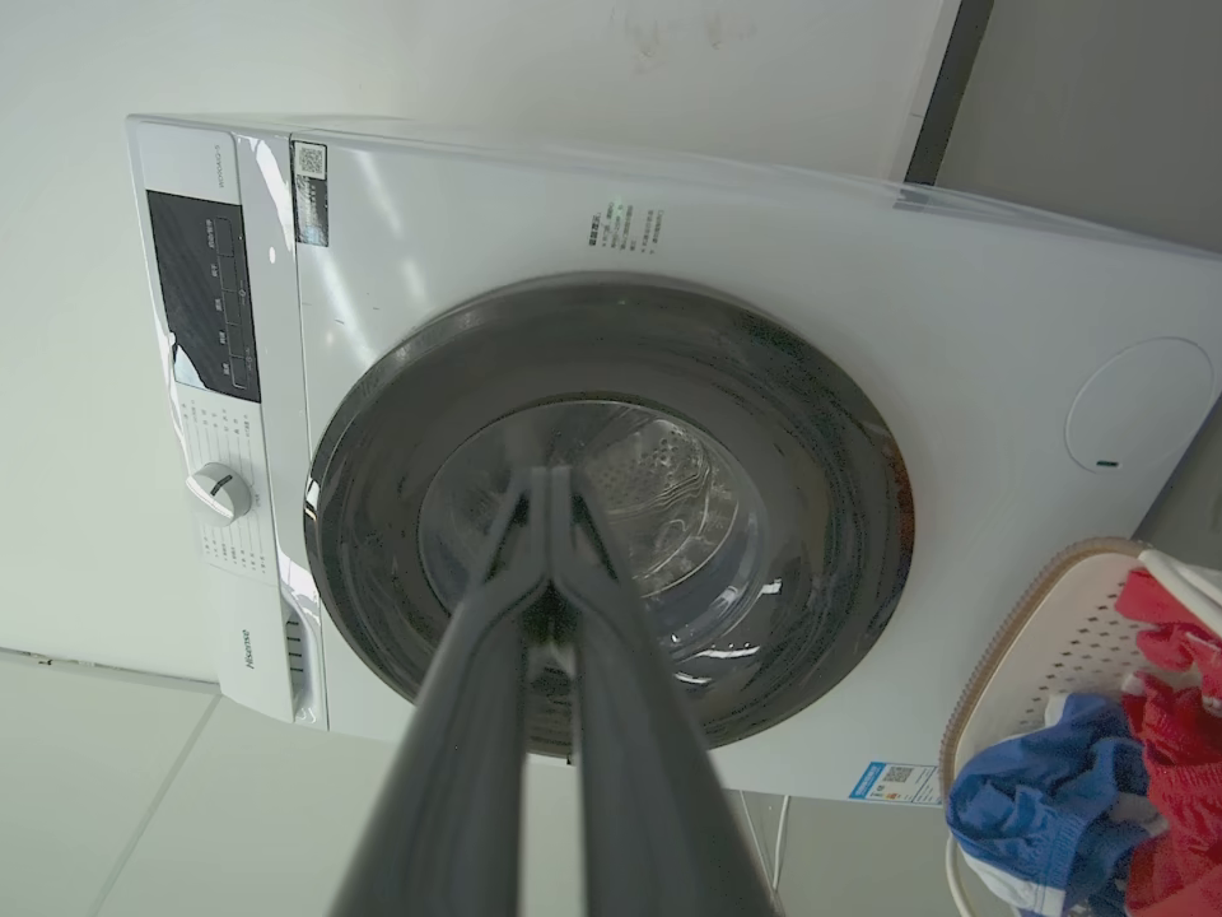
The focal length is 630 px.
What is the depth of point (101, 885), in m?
1.149
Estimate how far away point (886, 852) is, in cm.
84.9
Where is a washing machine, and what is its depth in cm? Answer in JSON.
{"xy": [866, 380], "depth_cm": 45.9}
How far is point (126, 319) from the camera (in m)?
1.118
